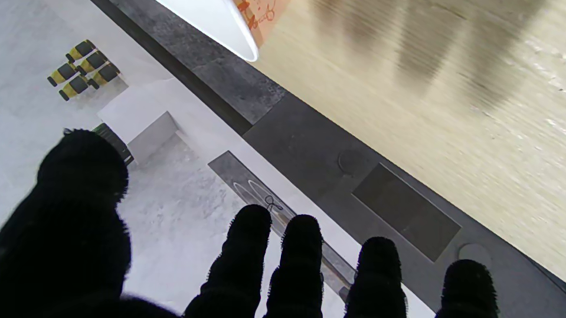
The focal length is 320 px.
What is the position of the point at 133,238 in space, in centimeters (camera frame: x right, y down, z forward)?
(-20.5, 10.9, 42.7)

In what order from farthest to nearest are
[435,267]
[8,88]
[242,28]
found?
[8,88] → [435,267] → [242,28]

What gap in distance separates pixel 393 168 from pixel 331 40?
0.807 ft

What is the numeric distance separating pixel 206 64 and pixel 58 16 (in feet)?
1.046

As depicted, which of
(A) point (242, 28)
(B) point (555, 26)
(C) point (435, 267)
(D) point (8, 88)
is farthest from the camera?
(D) point (8, 88)

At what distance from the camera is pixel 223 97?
1.587 feet

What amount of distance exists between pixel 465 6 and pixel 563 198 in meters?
0.154

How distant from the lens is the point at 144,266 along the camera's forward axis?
413 millimetres

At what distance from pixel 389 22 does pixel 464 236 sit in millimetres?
318

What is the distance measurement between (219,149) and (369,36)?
0.303m

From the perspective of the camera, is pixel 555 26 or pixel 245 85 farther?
pixel 245 85

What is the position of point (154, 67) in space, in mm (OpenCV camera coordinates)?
(-210, -150, 511)

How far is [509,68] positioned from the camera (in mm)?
154

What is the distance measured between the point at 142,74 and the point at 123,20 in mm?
126

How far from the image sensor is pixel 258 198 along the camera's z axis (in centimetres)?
43.3

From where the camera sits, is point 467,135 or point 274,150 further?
point 274,150

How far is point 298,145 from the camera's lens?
451mm

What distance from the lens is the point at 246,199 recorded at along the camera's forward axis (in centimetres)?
43.3

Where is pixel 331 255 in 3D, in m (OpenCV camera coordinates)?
(0.059, 0.118, 0.401)

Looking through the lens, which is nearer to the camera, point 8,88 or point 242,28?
point 242,28

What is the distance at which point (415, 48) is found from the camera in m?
0.182

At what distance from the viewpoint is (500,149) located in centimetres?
21.5

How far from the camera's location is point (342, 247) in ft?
1.326
